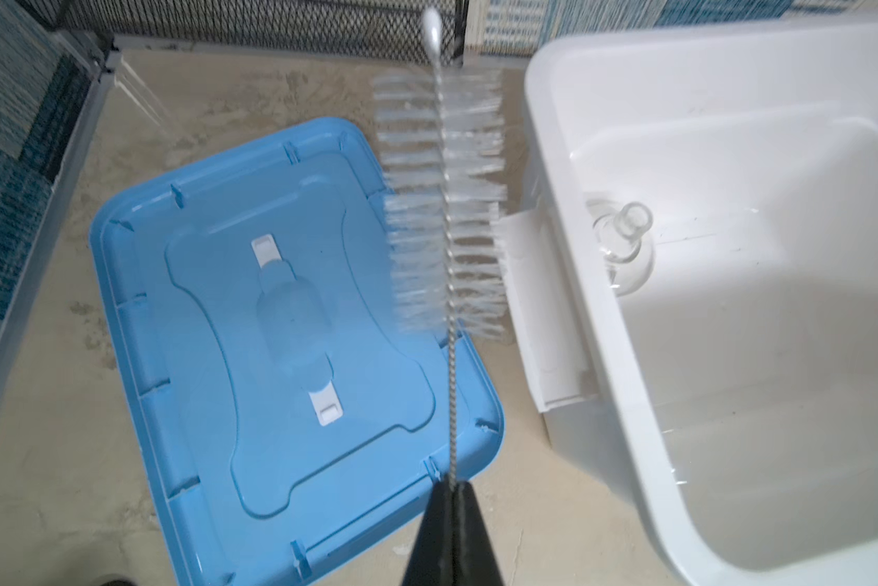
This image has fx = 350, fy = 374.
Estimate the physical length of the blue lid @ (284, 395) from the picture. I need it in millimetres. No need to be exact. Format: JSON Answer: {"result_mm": 339}
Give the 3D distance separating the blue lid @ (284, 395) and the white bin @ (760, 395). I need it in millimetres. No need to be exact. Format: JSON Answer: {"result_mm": 404}
